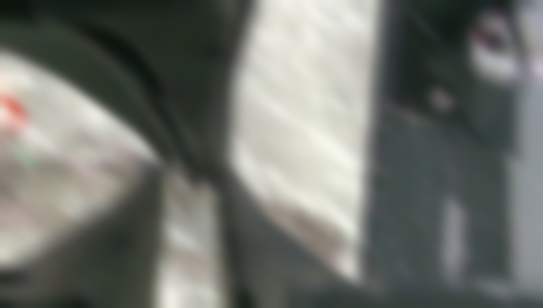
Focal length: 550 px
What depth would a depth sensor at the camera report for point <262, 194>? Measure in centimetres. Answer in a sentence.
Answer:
The depth of point <262, 194> is 40.4 centimetres.
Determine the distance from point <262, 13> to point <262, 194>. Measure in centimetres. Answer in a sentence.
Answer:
Point <262, 13> and point <262, 194> sit about 15.6 centimetres from each other.
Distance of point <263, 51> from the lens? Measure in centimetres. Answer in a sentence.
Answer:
The picture puts point <263, 51> at a depth of 44.4 centimetres.
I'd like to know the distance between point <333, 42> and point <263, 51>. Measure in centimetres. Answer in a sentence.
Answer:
Point <333, 42> and point <263, 51> are 6.4 centimetres apart.
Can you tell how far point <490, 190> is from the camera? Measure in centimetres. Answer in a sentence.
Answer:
The z-distance from the camera to point <490, 190> is 45.4 centimetres.
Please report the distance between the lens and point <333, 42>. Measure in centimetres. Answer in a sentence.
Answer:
Point <333, 42> has a depth from the camera of 46.6 centimetres.
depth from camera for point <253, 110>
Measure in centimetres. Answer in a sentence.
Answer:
The estimated depth of point <253, 110> from the camera is 42.4 centimetres.
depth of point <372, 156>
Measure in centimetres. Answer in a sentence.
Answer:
The z-distance from the camera to point <372, 156> is 44.2 centimetres.
